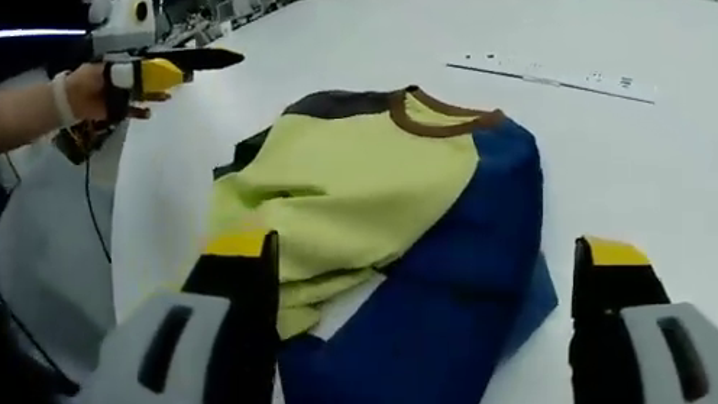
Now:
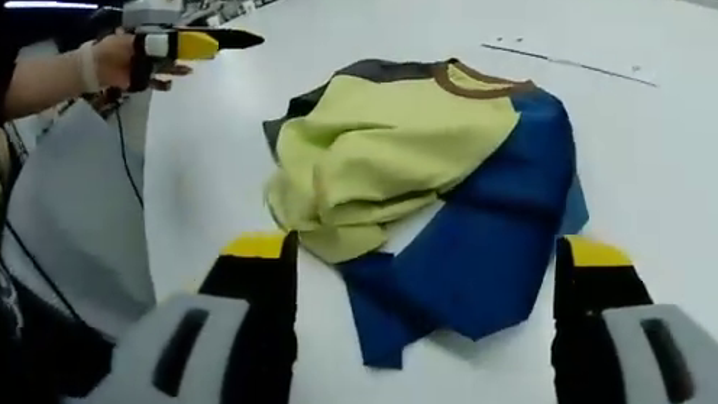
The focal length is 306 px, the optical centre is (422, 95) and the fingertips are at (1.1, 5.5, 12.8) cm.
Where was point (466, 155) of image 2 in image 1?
[411, 219]
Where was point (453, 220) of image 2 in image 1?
[393, 300]
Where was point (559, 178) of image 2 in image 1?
[521, 248]
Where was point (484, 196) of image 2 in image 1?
[431, 269]
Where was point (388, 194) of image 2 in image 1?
[315, 272]
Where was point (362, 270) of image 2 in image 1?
[292, 355]
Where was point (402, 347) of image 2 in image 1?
out of view
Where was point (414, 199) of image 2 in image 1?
[347, 276]
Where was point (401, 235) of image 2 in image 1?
[334, 315]
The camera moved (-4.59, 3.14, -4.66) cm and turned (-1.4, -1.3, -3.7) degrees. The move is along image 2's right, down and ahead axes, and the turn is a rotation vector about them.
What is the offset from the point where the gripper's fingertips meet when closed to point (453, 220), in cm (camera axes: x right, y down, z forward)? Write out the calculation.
In image 1: (393, 300)
Lens distortion: too large to triangulate
Depth ≈ 20.7 cm
Right of the camera ≈ 2.3 cm
Down from the camera ≈ 9.0 cm
Offset = (right, down, depth) − fingertips = (2.3, 9.0, 20.7) − (1.1, 5.5, 12.8) = (1.2, 3.5, 7.9) cm
Between the fingers? no
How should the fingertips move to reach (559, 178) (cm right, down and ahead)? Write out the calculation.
In image 1: (521, 248)
Lens distortion: too large to triangulate
Depth ≈ 21.5 cm
Right of the camera ≈ 10.7 cm
Down from the camera ≈ 6.5 cm
Offset = (right, down, depth) − fingertips = (10.7, 6.5, 21.5) − (1.1, 5.5, 12.8) = (9.6, 1.0, 8.7) cm
Between the fingers? no
